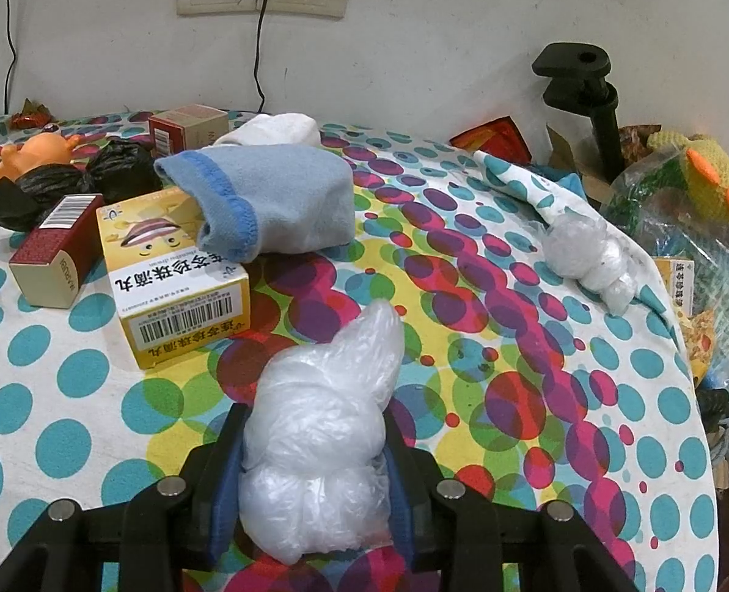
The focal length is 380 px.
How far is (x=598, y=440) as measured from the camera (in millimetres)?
144

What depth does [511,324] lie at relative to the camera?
188mm

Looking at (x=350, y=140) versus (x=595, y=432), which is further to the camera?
(x=350, y=140)

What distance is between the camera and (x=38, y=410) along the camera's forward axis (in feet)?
0.325

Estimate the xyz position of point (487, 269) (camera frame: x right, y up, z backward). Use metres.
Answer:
(0.075, 0.017, -0.220)

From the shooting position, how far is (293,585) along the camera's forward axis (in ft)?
0.279

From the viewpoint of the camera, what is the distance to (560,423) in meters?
0.148

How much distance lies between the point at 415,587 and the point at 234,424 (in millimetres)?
78

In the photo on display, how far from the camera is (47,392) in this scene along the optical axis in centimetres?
10.6

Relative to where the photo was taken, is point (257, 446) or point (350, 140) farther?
point (350, 140)

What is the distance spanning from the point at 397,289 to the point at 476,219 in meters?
0.114

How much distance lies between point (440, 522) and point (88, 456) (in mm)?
115

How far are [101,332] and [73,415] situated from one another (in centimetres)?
4.2

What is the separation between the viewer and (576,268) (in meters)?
0.218

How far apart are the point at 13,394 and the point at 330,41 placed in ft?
1.235

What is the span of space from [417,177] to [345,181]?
0.461ft

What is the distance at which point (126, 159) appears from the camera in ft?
0.608

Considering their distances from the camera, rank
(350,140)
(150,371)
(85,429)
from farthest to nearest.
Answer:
(350,140), (150,371), (85,429)

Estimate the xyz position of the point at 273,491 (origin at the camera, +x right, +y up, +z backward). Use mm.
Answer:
(-21, -47, -79)

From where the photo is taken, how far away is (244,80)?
0.331 metres

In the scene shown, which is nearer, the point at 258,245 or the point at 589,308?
the point at 258,245

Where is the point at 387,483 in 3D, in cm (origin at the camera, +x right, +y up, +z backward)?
(0.7, -4.7, -8.7)

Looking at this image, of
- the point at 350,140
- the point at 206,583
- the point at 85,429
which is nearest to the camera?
the point at 206,583
